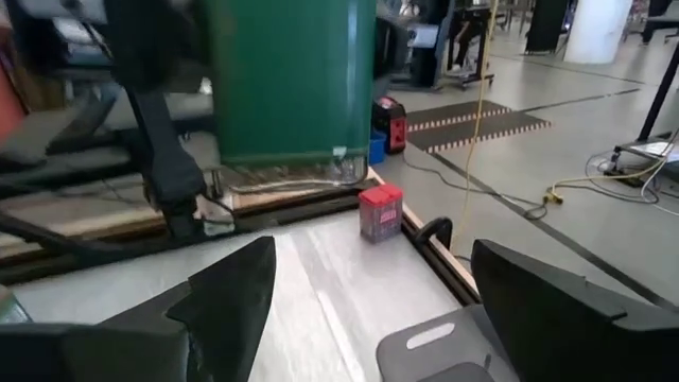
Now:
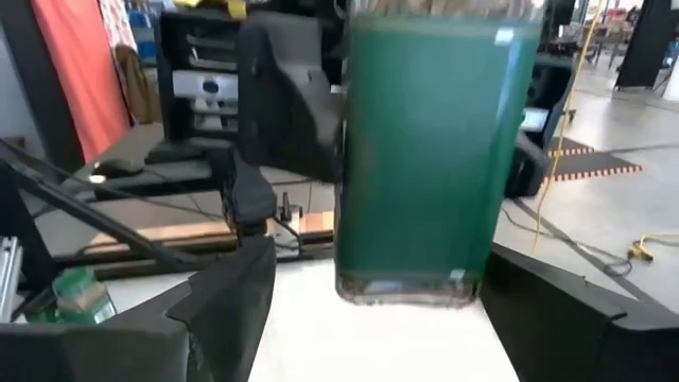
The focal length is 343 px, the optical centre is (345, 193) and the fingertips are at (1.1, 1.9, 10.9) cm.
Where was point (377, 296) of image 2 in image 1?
[265, 184]
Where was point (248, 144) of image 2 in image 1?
[125, 71]
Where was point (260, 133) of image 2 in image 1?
[134, 55]
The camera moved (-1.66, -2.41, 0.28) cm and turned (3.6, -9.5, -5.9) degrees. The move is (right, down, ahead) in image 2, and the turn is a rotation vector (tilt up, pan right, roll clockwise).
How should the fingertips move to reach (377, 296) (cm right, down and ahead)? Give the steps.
Match in image 1: (265, 184)
Lens distortion: small
With the camera's turn undone = (265, 184) rotated by (-3.6, 9.5, 5.9) degrees = (323, 200)
Disparity in y = 200 - 296 = -96 px
Pixels from centre = 200 - 193 = 7 px
Depth = (focal length × move down - pixels from centre × move ahead) / disparity = (343 × (-2.41) - 7 × 0.28) / (-96) = (-826.63 - 1.96) / (-96) = -828.59 / (-96) = 8.6 cm
Right of the camera = (x - centre x) × depth / focal length = (377 - 345) × 8.6 / 343 = 0.8 cm
Down from the camera = (y - centre y) × depth / focal length = (296 - 193) × 8.6 / 343 = 2.6 cm
Offset = (right, down, depth) - fingertips = (0.8, 2.6, 8.6) - (1.1, 1.9, 10.9) = (-0.3, 0.7, -2.3) cm
Is that point where the fingertips would close? yes
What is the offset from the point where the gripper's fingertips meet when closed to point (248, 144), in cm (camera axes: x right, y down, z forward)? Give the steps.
Match in image 1: (125, 71)
Lens distortion: small
With the camera's turn undone = (125, 71) rotated by (-3.6, 9.5, 5.9) degrees = (212, 87)
Disparity in y = 87 - 144 = -57 px
Pixels from centre = 87 - 193 = -106 px
Depth = (focal length × move down - pixels from centre × move ahead) / disparity = (343 × (-2.41) - (-106) × 0.28) / (-57) = (-826.63 - (-29.68)) / (-57) = -796.95 / (-57) = 14.0 cm
Right of the camera = (x - centre x) × depth / focal length = (248 - 345) × 14.0 / 343 = -4.0 cm
Down from the camera = (y - centre y) × depth / focal length = (144 - 193) × 14.0 / 343 = -2.0 cm
Offset = (right, down, depth) - fingertips = (-4.0, -2.0, 14.0) - (1.1, 1.9, 10.9) = (-5.1, -3.9, 3.1) cm
Is that point where the fingertips would close? no
